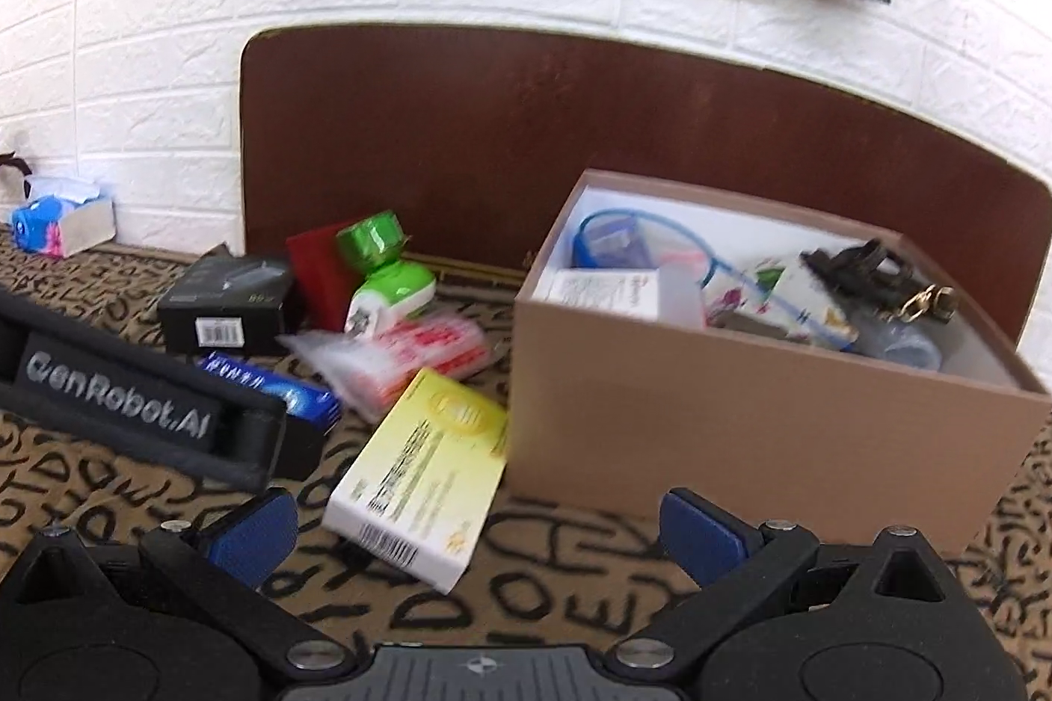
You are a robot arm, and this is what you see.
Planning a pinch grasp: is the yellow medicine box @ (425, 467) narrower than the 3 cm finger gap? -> No
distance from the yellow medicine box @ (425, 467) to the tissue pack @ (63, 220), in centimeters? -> roughly 61.5 cm
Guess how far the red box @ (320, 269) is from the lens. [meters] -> Maybe 0.398 m.
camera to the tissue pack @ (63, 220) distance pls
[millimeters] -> That's 544 mm.
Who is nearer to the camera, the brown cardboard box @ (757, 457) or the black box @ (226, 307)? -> The brown cardboard box is nearer the lens.
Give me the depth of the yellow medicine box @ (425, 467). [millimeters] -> Depth: 265 mm.
